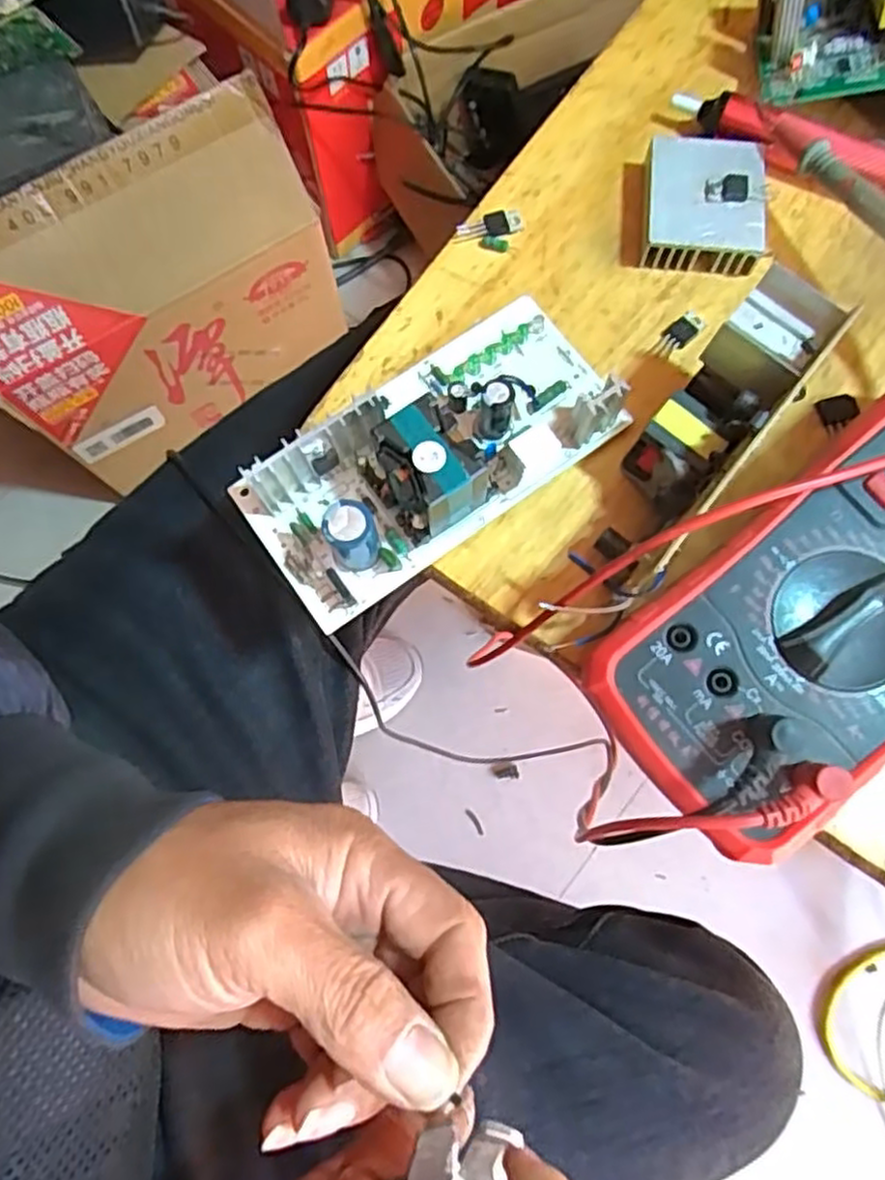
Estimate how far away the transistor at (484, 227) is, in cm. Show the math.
Opposite edges: (456, 227), (522, 225)
Physical size ≈ 2.9 cm
Size in pixels = √((522 − 456)² + (227 − 225)²) = 66 px
Focal length ≈ 730 px
Depth = focal length × physical size ÷ size in pixels = 730 × 2.9 ÷ 66 = 32.1 cm
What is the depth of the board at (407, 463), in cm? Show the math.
Opposite edges: (273, 560), (582, 356)
Physical size ≈ 13.8 cm
Size in pixels = √((582 − 273)² + (560 − 356)²) = 370 px
Depth = focal length × physical size ÷ size in pixels = 730 × 13.8 ÷ 370 = 27.2 cm
